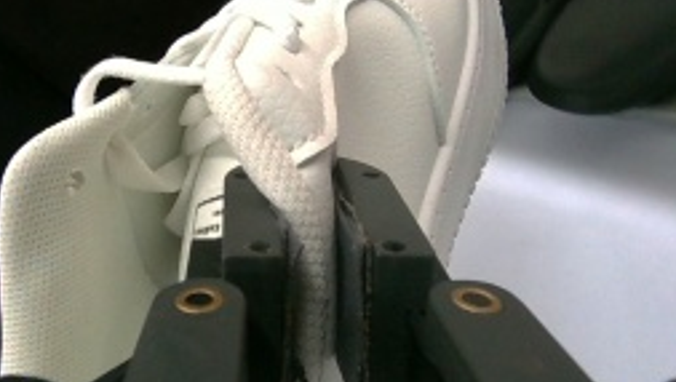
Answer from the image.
Measured from the camera, the point at column 541, row 300 is 0.306 m away.
The difference in camera distance, the point at column 503, row 4 minus the point at column 517, row 263, is 0.073 m.
The point at column 102, row 247 is at a depth of 0.126 m.
A straight line from the point at column 503, row 4 to the point at column 517, row 263 would be 0.178 m long.
In this image, the depth of the point at column 661, row 14 is roughly 0.314 m.
